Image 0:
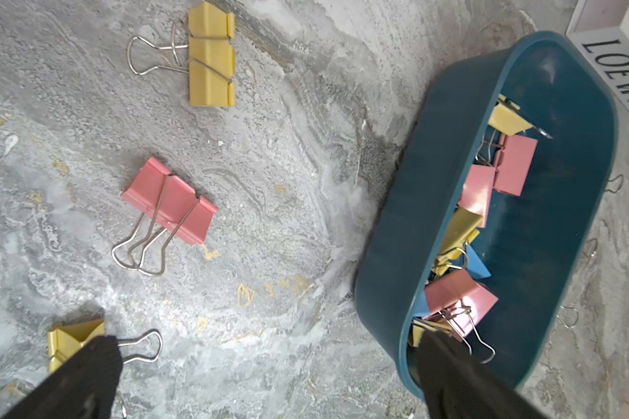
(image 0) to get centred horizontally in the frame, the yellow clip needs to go right.
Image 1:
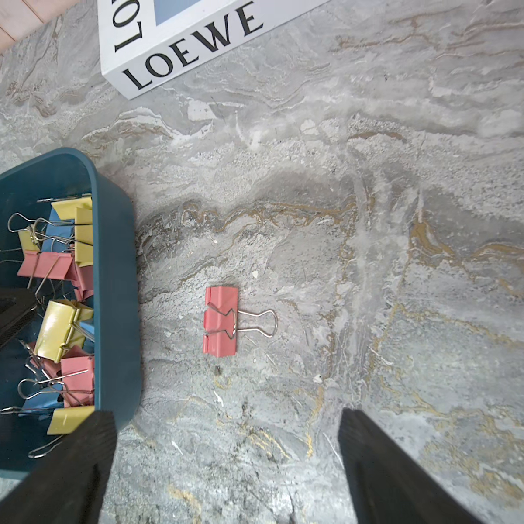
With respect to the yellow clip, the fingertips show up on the right side of the frame.
